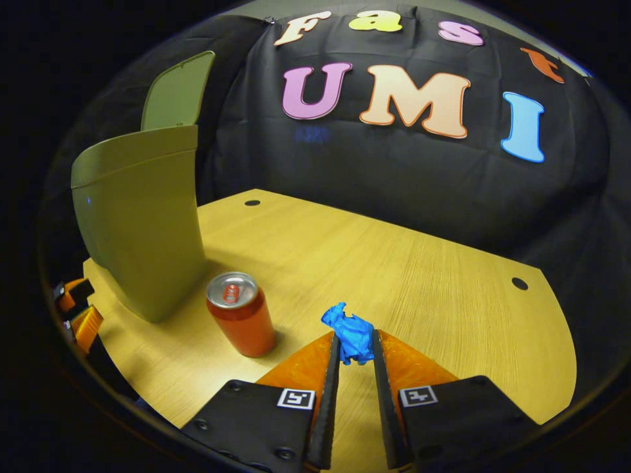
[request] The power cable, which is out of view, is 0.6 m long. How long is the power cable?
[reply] The power cable is 0.6 m long.
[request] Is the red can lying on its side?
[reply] No, the red can is standing upright.
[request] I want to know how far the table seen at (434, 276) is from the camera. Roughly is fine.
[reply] 39 centimeters
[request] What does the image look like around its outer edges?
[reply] Dark, with fisheye-style vignetting.
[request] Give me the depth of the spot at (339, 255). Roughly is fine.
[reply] 45 centimeters
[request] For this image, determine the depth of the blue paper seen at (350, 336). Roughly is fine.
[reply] 13 centimeters
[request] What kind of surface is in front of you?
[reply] It is a light, yellowish wood-look tabletop.
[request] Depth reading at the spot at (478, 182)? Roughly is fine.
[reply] 51 centimeters
